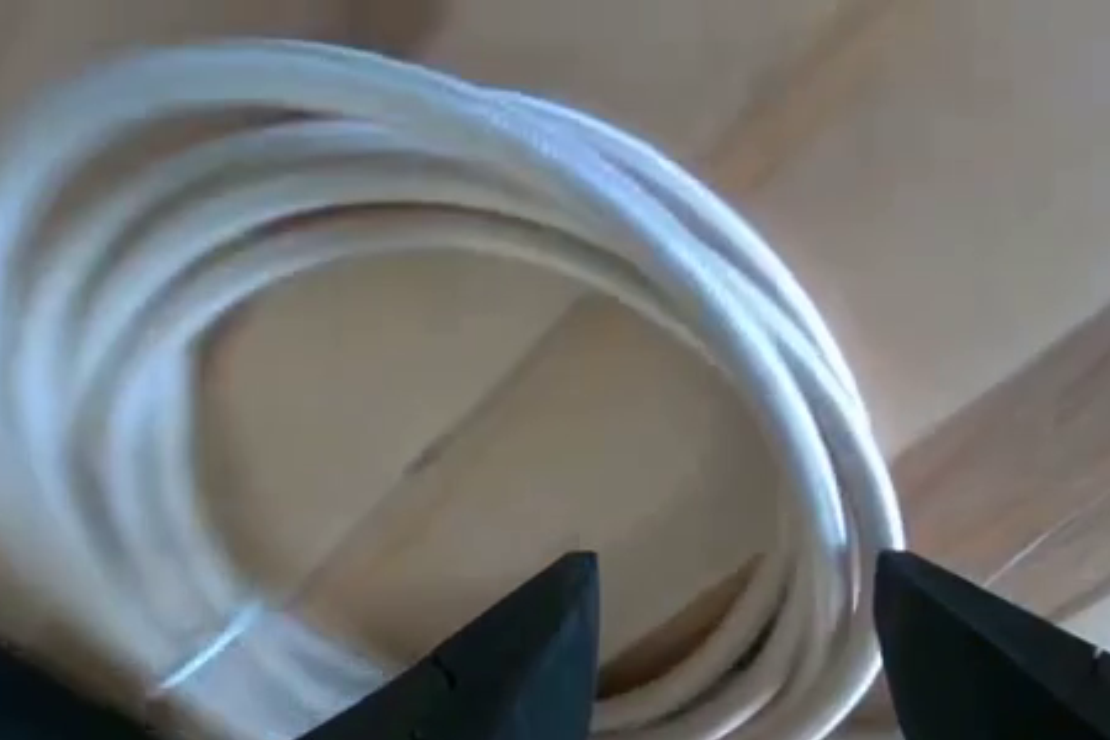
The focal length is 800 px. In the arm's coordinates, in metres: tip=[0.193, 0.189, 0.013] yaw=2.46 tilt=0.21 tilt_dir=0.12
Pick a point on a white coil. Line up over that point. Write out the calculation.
White coil: at (408, 161)
Going straight down, the gripper lands at: (760, 491)
Error right in the picture ≈ -0.047 m
Error up in the picture ≈ 0.052 m
Picture right, in the arm's axes = (cos(yaw), sin(yaw)) = (cos(2.46), sin(2.46)) = (-0.777, 0.630)
Picture up, in the arm's axes = (-sin(yaw), cos(yaw)) = (-0.630, -0.777)
Move = error right × picture right + error up × picture up = -0.047 × (-0.777, 0.630) + 0.052 × (-0.630, -0.777) = (0.004, -0.070) m
New position = tip + move = (0.193, 0.189) + (0.004, -0.070) = (0.197, 0.119) m
Distance to move = √(0.004² + (-0.070)²) = 0.070 m
Lined up before moving (within 0.02 m)? 0.070 ≥ 0.02, so no
